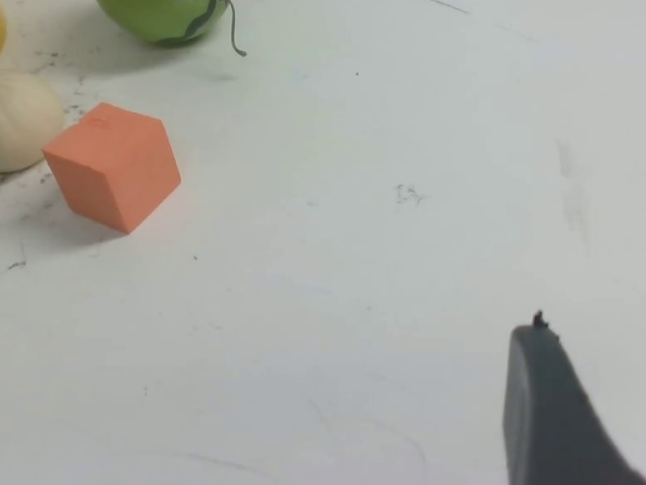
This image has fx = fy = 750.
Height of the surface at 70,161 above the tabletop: 3.4 cm
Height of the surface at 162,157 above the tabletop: 1.9 cm
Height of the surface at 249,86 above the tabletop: 0.0 cm
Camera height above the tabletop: 21.2 cm
